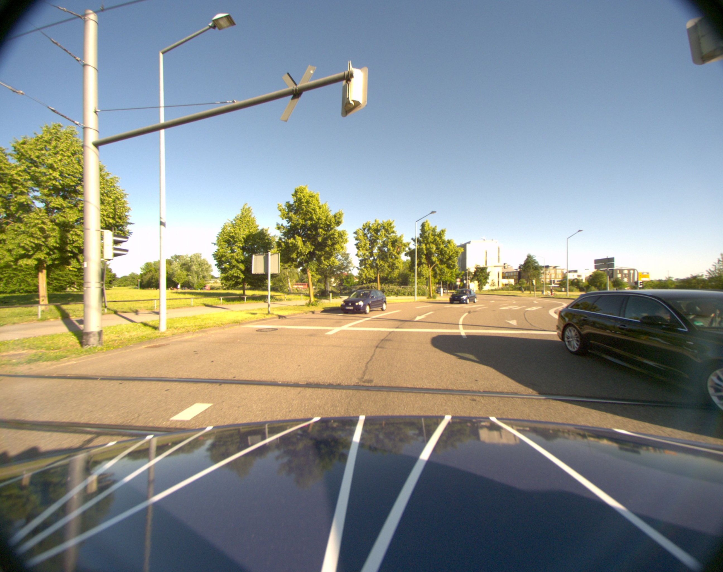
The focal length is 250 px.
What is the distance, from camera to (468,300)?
25.0m

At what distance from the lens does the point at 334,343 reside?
306 inches

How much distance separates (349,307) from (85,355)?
10.4 metres

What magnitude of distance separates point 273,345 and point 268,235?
19.1 metres

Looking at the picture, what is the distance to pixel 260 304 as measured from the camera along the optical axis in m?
22.6

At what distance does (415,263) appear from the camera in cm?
3312

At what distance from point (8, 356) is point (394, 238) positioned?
87.3 feet

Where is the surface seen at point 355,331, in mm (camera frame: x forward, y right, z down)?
(9734, -280, 1624)

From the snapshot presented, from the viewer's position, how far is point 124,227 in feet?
50.3

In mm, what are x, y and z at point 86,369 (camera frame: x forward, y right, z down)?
(5505, -6001, 1737)

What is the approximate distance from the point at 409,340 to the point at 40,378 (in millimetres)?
8703

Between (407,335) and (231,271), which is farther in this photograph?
(231,271)

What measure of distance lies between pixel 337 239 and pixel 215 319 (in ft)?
31.4

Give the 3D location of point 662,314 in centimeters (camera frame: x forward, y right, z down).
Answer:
(435, 513, 43)

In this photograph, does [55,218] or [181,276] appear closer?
[55,218]

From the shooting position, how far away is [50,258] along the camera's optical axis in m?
12.8

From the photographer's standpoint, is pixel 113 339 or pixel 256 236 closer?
pixel 113 339

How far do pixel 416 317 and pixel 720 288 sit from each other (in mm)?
61680

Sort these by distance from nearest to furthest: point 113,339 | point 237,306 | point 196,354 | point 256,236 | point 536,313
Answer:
point 196,354 < point 113,339 < point 536,313 < point 237,306 < point 256,236

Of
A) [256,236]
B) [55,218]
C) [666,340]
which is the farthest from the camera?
[256,236]

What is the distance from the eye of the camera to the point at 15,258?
11642 mm

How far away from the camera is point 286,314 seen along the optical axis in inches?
570

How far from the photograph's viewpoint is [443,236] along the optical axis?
32.4m
